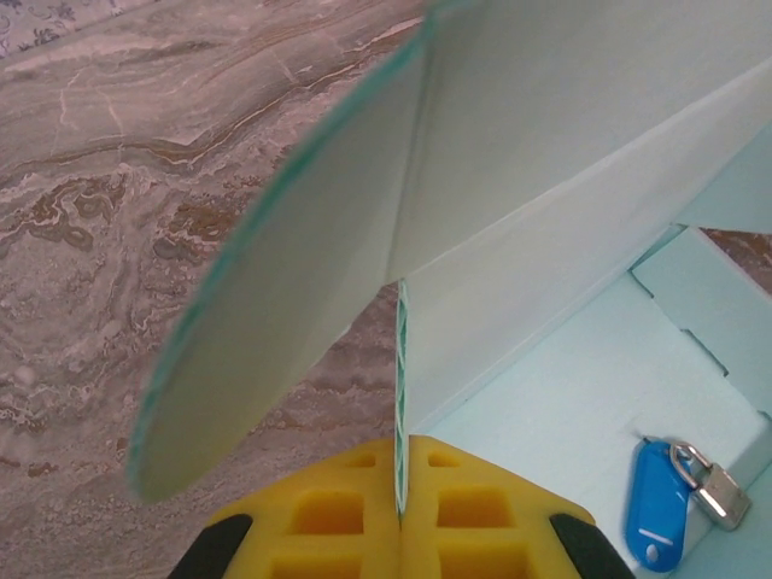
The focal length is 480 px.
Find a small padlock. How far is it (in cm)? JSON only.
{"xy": [719, 495], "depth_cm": 18.5}
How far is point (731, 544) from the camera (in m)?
0.178
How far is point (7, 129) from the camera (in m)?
0.278
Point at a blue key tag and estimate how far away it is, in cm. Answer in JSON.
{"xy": [655, 530], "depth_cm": 18.1}
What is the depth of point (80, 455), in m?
0.199
